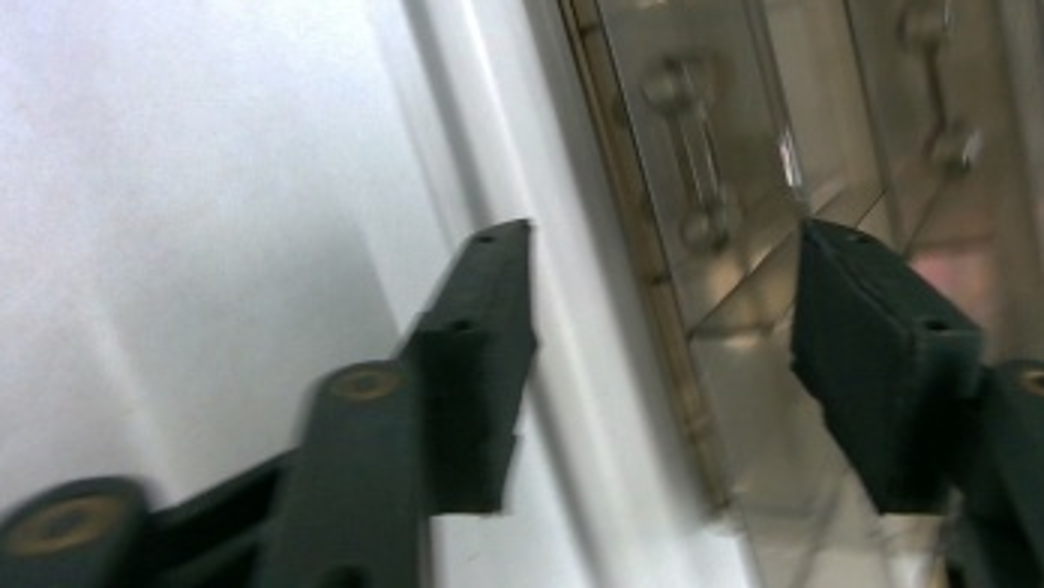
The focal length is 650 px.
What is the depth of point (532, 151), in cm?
15.9
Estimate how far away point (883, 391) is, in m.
0.076
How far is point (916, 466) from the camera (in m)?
0.074
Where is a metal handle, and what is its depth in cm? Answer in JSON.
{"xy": [679, 82], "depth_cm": 16.4}
